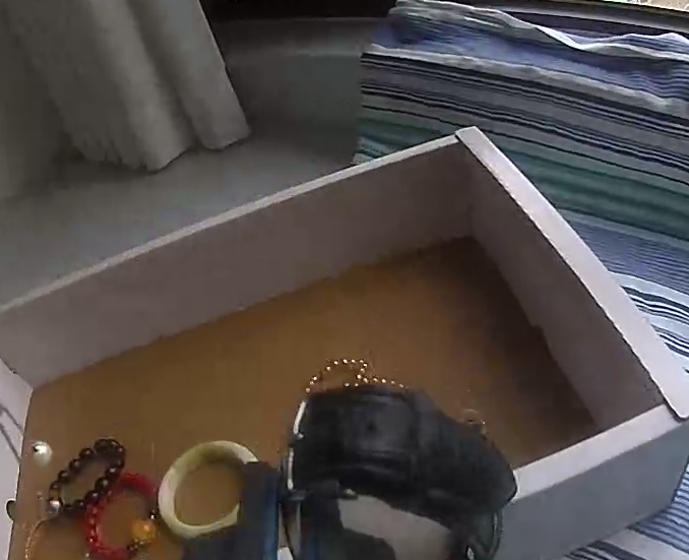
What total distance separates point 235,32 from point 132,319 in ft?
1.710

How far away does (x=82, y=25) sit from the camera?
71.5 cm

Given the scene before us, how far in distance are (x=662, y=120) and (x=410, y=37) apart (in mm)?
288

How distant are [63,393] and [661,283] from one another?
53.6 centimetres

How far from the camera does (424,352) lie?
47.0cm

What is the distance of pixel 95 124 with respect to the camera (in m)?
0.870

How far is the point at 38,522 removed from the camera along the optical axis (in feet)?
1.392

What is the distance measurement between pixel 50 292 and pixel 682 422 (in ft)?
1.576

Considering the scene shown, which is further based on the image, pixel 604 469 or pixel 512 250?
pixel 512 250

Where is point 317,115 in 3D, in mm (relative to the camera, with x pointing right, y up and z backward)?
(-32, 210, -780)

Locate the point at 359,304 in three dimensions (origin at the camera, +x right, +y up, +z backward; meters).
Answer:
(0.013, -0.021, -0.530)

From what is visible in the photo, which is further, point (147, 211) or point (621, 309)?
point (147, 211)

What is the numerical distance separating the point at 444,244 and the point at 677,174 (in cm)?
22.0

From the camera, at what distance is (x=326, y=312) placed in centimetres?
53.2

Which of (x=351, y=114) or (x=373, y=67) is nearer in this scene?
(x=373, y=67)

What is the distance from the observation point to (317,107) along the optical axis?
0.768m

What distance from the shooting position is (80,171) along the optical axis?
94.0 cm

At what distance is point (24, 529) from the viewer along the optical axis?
428 millimetres

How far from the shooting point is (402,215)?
0.536 m

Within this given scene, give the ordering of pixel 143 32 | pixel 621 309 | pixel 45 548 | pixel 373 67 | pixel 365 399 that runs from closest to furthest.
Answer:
pixel 365 399 → pixel 621 309 → pixel 45 548 → pixel 373 67 → pixel 143 32

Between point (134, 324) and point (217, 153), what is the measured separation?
14.20 inches

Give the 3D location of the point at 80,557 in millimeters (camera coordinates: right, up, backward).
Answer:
(-191, -204, -398)

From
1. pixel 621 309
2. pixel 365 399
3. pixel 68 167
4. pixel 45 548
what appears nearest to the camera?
pixel 365 399
